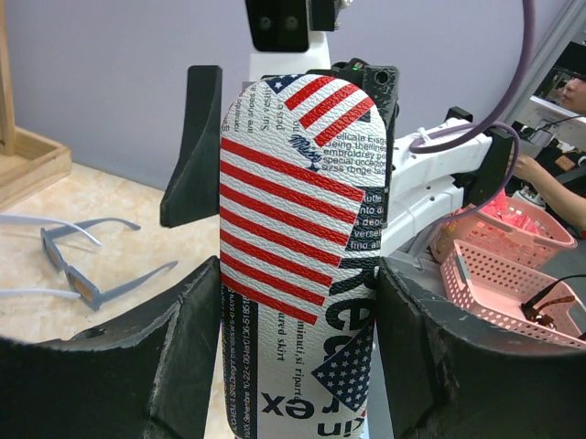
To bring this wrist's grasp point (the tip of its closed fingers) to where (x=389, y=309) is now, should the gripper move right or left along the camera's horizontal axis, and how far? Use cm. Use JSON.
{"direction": "right", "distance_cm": 2.9}

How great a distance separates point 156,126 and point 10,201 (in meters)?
0.289

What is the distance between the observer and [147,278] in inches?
20.97

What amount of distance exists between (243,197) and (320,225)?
0.029 metres

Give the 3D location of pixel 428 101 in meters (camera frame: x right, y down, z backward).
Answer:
(0.255, -0.232, -0.692)

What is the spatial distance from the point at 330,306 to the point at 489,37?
0.697 metres

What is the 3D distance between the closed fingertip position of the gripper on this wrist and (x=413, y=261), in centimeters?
73.4

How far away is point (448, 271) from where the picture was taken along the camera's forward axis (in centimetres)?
77.4

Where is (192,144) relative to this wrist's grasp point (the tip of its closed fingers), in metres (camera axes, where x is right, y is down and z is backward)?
(-0.063, -0.063, -0.061)

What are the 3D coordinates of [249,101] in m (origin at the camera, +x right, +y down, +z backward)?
(-0.016, -0.040, -0.121)

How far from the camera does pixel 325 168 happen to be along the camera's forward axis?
0.118 meters

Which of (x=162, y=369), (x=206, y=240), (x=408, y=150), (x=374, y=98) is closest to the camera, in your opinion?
(x=162, y=369)

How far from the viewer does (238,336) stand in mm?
134

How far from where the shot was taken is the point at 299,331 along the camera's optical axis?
0.128 m

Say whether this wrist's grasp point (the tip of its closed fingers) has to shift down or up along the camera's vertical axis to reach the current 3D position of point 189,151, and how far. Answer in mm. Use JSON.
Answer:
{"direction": "up", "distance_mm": 59}

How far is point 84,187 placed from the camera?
661 millimetres

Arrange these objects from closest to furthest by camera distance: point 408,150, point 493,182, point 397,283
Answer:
1. point 397,283
2. point 408,150
3. point 493,182

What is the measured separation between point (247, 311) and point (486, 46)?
2.327ft

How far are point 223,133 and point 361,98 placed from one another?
4.9 cm

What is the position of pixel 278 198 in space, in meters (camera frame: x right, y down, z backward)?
(-0.006, -0.007, -0.121)

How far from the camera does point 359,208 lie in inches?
4.74

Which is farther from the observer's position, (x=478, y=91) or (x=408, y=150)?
(x=478, y=91)

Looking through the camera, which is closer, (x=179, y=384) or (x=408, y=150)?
(x=179, y=384)

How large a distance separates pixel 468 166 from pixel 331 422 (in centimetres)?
42.1

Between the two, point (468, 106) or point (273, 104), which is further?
point (468, 106)

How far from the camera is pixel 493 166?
47.8 centimetres

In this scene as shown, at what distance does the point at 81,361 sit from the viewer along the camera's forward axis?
1.99 inches
